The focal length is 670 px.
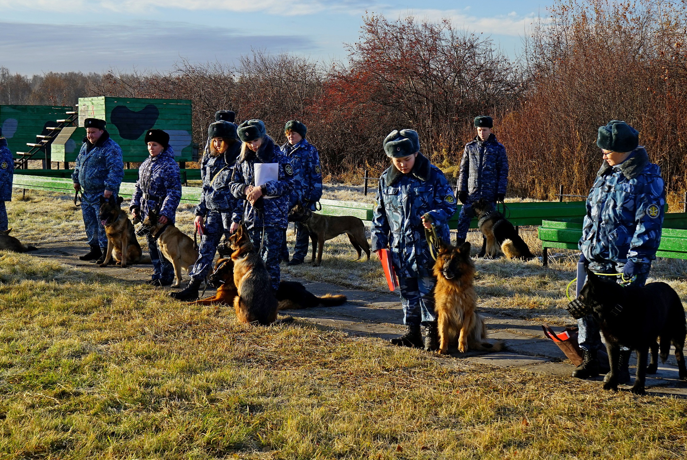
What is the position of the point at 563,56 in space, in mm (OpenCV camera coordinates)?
(6822, -5376, 20630)

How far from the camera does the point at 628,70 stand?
55.4ft

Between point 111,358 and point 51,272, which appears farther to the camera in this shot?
point 51,272

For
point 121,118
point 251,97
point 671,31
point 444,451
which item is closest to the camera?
point 444,451

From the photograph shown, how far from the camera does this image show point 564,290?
8001mm

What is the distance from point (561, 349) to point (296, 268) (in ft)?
17.6

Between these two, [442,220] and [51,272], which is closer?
[442,220]

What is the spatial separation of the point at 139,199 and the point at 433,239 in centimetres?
446

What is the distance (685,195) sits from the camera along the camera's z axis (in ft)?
41.1

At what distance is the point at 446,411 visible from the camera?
13.9 ft

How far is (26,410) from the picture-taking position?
4.21 meters

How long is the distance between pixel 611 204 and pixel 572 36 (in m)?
17.1

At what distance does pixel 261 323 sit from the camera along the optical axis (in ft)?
21.6

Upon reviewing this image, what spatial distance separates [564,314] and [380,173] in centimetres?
1626

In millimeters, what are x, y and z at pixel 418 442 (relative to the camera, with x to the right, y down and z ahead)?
(422, 1199, 3781)

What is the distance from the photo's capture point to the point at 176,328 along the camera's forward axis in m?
6.45

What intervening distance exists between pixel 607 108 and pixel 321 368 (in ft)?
47.6

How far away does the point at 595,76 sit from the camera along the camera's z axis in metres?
17.5

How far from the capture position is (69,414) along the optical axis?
4.22 meters

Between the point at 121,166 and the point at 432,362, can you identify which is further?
the point at 121,166

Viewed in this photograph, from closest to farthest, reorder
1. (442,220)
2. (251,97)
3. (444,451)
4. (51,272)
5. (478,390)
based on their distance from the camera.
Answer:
(444,451)
(478,390)
(442,220)
(51,272)
(251,97)

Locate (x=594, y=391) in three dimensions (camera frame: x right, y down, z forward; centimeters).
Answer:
(173, 111, 461)

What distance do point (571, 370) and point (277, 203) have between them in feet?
11.1
